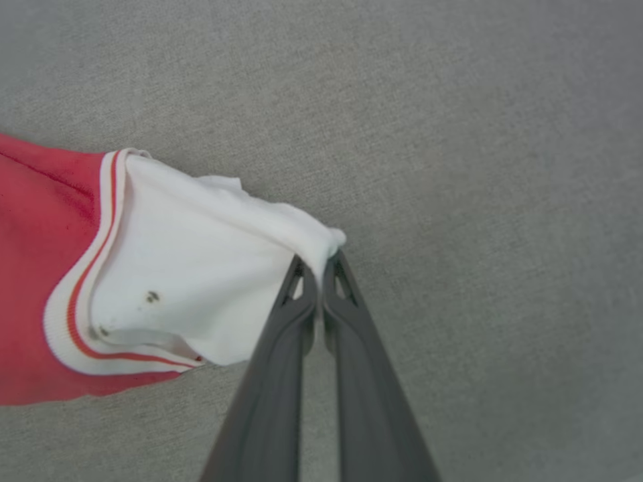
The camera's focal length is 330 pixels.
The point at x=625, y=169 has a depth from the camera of 6 inches.
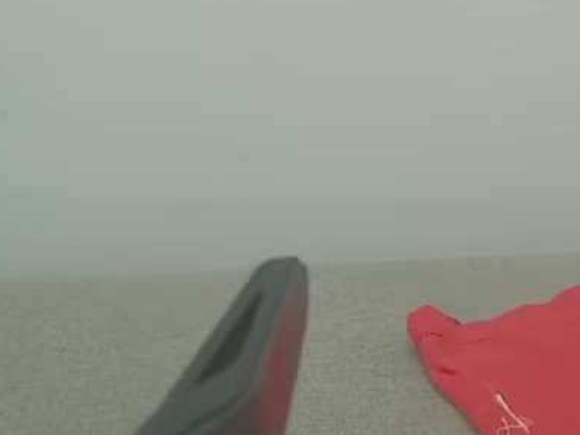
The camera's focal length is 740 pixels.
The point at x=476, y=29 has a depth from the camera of 20 inches.
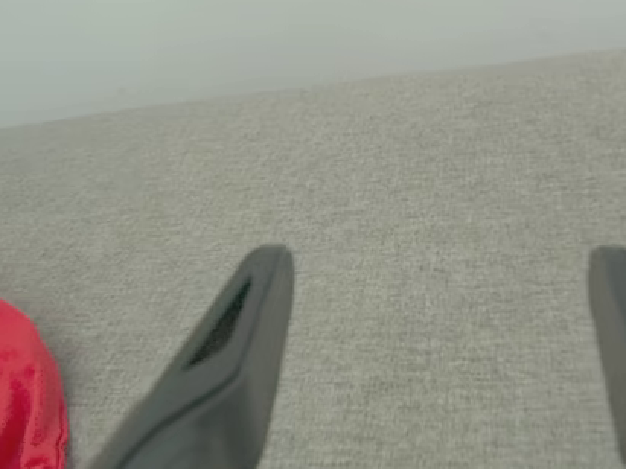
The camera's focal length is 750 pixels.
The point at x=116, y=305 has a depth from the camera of 12 inches.
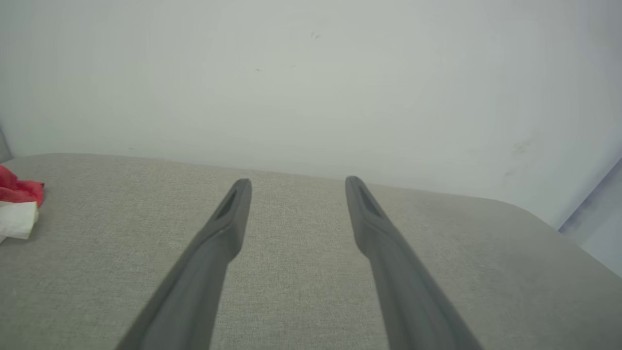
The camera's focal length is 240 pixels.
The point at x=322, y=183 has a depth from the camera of 18 inches.
